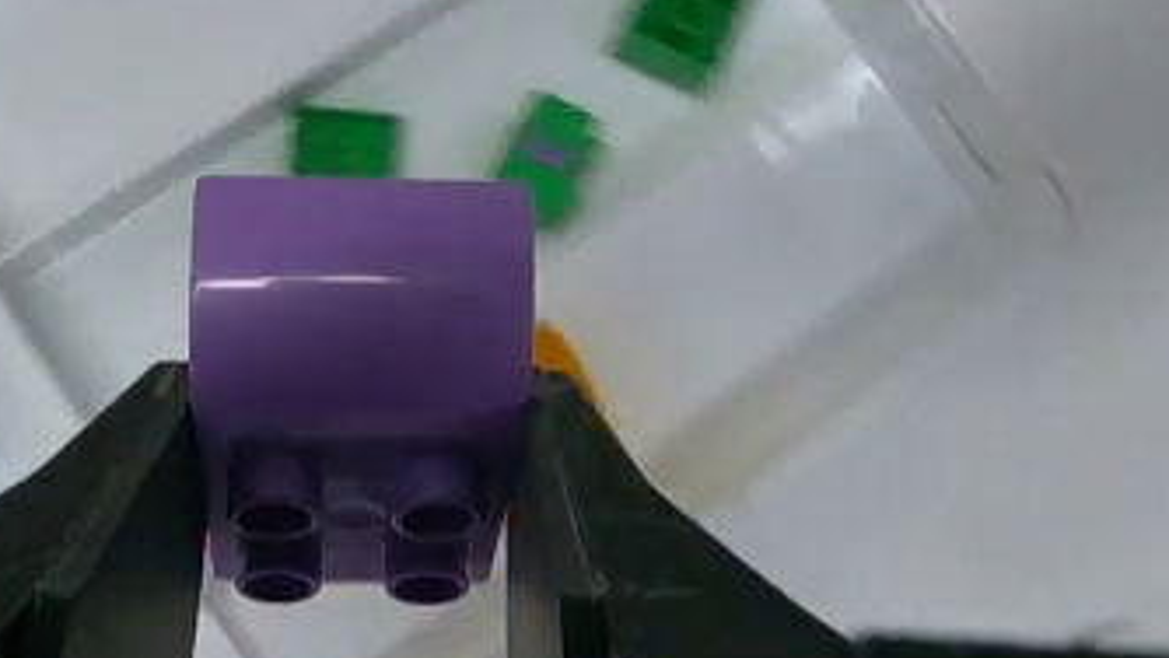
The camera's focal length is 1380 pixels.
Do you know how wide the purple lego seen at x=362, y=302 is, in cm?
3.1
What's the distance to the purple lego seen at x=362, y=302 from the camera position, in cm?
12.4
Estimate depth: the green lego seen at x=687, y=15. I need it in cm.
40.7
